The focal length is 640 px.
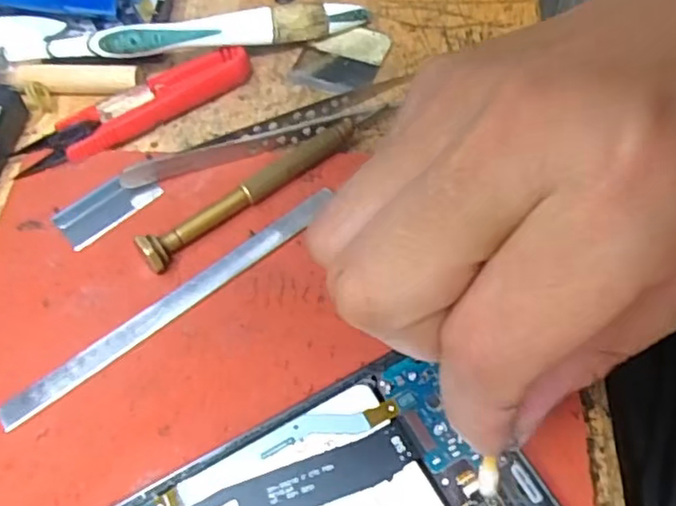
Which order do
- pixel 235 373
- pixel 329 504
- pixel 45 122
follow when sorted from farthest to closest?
1. pixel 45 122
2. pixel 235 373
3. pixel 329 504

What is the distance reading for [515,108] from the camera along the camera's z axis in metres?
0.126

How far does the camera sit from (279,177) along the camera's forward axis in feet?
0.766

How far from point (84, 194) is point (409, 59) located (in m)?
0.146

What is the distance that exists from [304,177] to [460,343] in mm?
126

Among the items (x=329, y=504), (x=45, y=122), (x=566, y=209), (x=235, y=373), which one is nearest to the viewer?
(x=566, y=209)

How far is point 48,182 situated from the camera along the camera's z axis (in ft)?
0.790

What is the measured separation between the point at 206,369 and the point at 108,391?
31 mm

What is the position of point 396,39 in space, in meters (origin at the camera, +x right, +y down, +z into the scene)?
(0.026, -0.094, 0.282)

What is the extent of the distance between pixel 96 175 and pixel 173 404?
0.099 metres

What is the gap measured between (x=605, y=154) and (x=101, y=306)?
167 millimetres

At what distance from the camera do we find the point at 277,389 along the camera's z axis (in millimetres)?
198

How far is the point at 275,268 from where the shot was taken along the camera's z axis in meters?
0.220

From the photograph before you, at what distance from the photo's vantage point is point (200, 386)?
0.199m

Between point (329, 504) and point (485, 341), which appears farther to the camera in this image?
point (329, 504)

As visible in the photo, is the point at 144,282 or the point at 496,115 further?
the point at 144,282

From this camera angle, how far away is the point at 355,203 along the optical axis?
0.144 metres

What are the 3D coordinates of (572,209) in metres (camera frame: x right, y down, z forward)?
(0.043, -0.008, 0.117)

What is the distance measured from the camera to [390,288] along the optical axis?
0.418 ft

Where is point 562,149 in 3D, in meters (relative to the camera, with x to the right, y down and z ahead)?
(0.042, -0.019, 0.120)

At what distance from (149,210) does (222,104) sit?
0.061m

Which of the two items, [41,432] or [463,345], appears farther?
[41,432]

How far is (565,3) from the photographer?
449 millimetres
